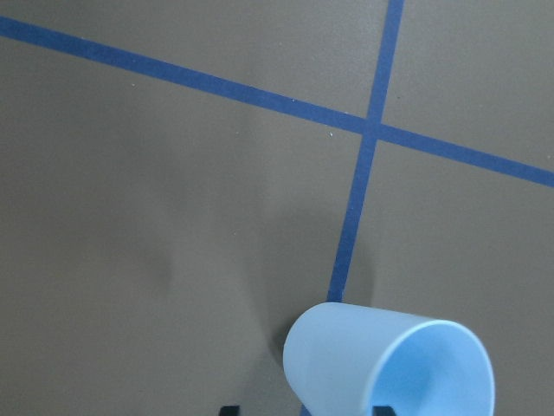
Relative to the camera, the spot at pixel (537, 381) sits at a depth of 28 centimetres.
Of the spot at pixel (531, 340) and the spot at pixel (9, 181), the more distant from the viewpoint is the spot at pixel (531, 340).
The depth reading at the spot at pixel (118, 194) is 22 centimetres.
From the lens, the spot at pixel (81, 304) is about 22 centimetres away.
